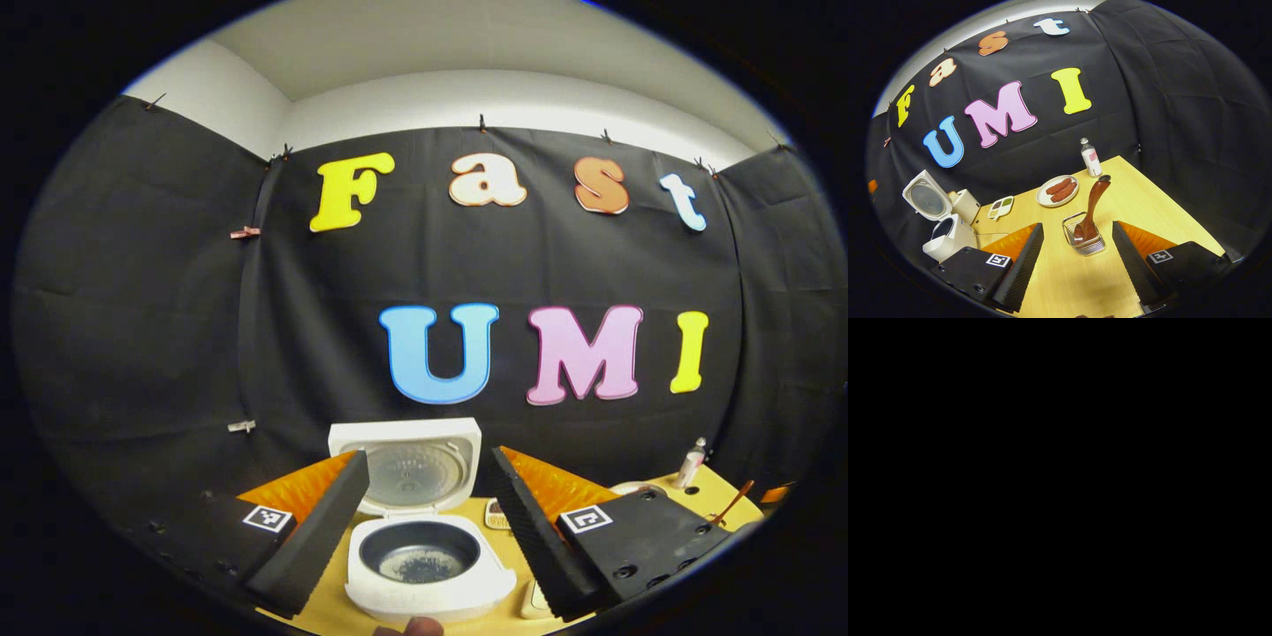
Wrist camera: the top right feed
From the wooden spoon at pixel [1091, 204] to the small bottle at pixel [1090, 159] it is 32.3 cm.
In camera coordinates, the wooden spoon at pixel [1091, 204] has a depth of 27.7 cm.
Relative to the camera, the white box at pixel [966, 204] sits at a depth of 66.6 cm.
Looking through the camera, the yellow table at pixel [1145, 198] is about 38.2 cm away.
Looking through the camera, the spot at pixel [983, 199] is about 85.5 cm away.
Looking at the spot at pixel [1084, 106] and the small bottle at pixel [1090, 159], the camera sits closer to the small bottle at pixel [1090, 159].
